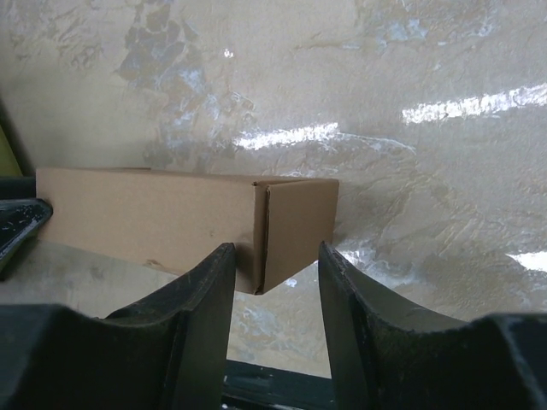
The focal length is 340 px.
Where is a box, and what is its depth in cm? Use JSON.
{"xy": [160, 219], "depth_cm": 17.2}
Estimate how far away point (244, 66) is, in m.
0.248
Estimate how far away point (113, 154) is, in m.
0.329
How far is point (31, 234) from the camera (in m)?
0.227
